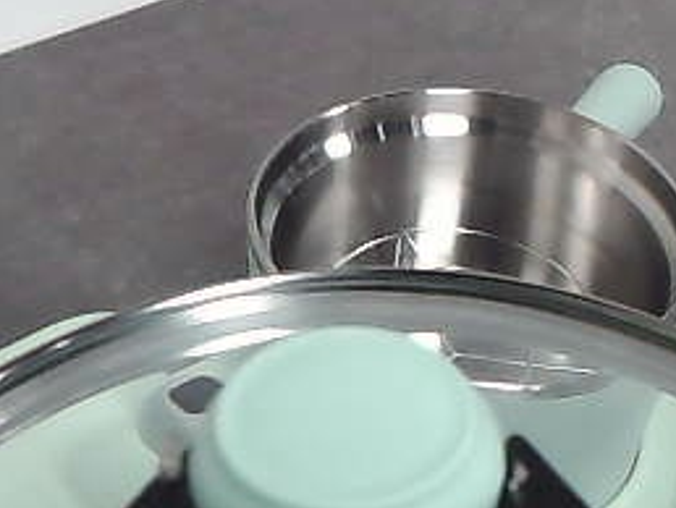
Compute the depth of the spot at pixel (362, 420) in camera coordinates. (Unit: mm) 111 mm
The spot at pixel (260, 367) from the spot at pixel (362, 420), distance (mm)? 13 mm
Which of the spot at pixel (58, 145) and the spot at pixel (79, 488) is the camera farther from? The spot at pixel (58, 145)
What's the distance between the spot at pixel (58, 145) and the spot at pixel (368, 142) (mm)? 280 mm
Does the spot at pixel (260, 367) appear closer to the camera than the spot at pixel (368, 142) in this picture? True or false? True
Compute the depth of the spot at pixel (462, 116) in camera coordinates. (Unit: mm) 459 mm
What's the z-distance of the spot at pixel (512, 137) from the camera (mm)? 454 mm
